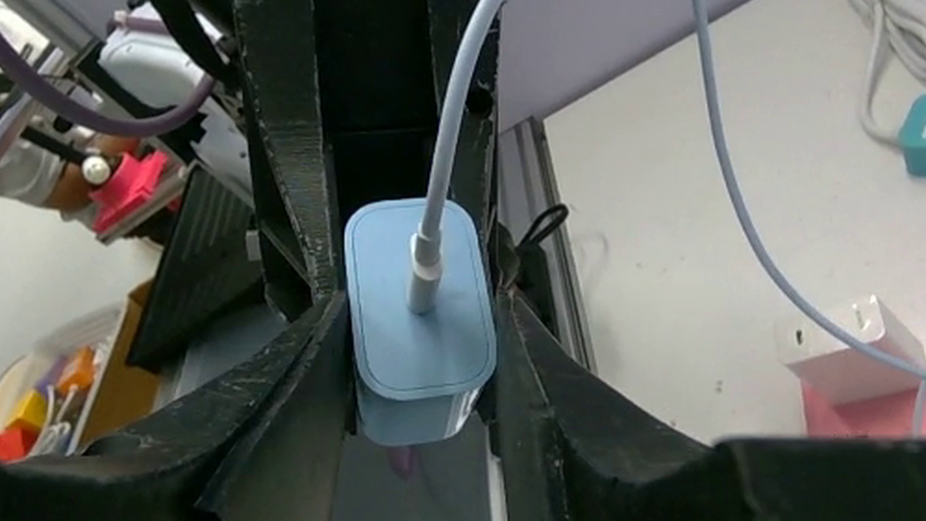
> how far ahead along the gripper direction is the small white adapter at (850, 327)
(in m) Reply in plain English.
Projected onto the approach axis, the distance from the fingertips to the small white adapter at (850, 327) comes to 0.114 m.
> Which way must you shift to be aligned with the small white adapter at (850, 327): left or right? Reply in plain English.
With respect to the fingers, the small white adapter at (850, 327) is located on the right.
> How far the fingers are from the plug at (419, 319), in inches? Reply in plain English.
The gap from the gripper tips to the plug at (419, 319) is around 0.3 in.
